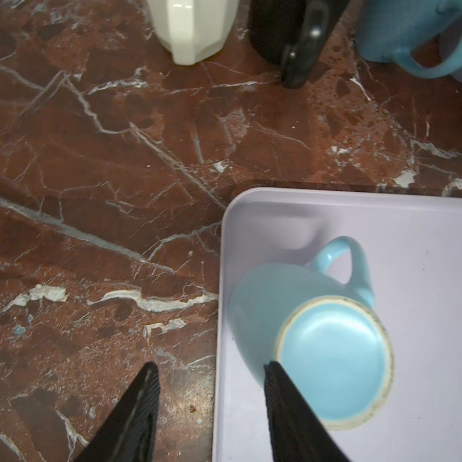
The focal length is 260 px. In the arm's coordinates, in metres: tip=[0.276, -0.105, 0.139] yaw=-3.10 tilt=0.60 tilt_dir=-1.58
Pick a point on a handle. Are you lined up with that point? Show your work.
Handle: at (363, 287)
Going straight down, the gripper lands at: (204, 315)
Error right in the image ≈ 0.083 m
Error up in the image ≈ 0.027 m
Image right, in the arm's axes = (cos(yaw), sin(yaw)) = (cos(-3.10), sin(-3.10)) = (-0.999, -0.042)
Image up, in the arm's axes = (-sin(yaw), cos(yaw)) = (0.042, -0.999)
Move = error right * image right + error up * image up = 0.083 * (-0.999, -0.042) + 0.027 * (0.042, -0.999) = (-0.082, -0.030) m
New position = tip + move = (0.276, -0.105) + (-0.082, -0.030) = (0.194, -0.135) m
Length of the move = sqrt((-0.082)^2 + (-0.030)^2) = 0.087 m
Lined up (within 0.02 m)? 0.087 >= 0.02, so no
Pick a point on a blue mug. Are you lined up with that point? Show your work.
Blue mug: at (396, 24)
Going straight down, the gripper lands at: (204, 315)
Error right in the image ≈ 0.151 m
Error up in the image ≈ 0.213 m
Image right, in the arm's axes = (cos(yaw), sin(yaw)) = (cos(-3.10), sin(-3.10)) = (-0.999, -0.042)
Image up, in the arm's axes = (-sin(yaw), cos(yaw)) = (0.042, -0.999)
Move = error right * image right + error up * image up = 0.151 * (-0.999, -0.042) + 0.213 * (0.042, -0.999) = (-0.142, -0.219) m
New position = tip + move = (0.276, -0.105) + (-0.142, -0.219) = (0.134, -0.324) m
Length of the move = sqrt((-0.142)^2 + (-0.219)^2) = 0.261 m
Lined up (within 0.02 m)? 0.261 >= 0.02, so no
